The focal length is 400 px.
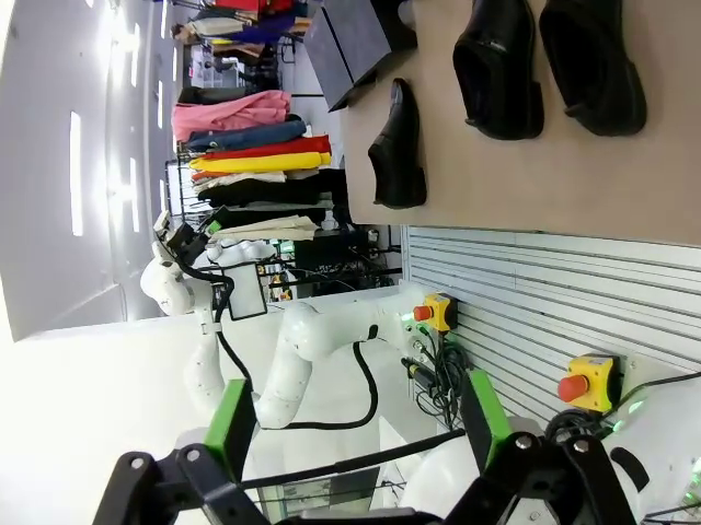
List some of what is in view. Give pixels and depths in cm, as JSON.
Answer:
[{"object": "shoes", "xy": [501, 66], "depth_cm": 41.0}]

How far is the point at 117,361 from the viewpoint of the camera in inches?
48.69

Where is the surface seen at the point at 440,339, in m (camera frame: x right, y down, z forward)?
(0.233, 0.183, 1.017)

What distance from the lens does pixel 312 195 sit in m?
2.294

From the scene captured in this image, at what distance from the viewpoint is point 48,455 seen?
1.156 meters

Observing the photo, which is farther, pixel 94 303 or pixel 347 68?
pixel 94 303

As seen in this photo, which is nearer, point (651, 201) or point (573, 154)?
point (651, 201)

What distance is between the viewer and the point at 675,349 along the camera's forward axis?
410 millimetres

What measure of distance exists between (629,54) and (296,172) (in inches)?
82.02

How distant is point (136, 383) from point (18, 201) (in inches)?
90.03

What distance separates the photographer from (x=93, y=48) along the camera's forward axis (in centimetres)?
324.4

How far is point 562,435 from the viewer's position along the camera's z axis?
599mm

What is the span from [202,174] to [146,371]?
46.79 inches

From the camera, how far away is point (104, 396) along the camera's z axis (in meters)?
1.230

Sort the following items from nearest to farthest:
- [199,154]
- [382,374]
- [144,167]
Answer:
[382,374] < [199,154] < [144,167]

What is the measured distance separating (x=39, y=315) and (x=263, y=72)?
206.73 inches

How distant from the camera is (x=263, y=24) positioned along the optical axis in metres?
3.502

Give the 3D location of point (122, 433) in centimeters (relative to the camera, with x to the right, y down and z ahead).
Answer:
(-88.4, 62.9, 126.0)
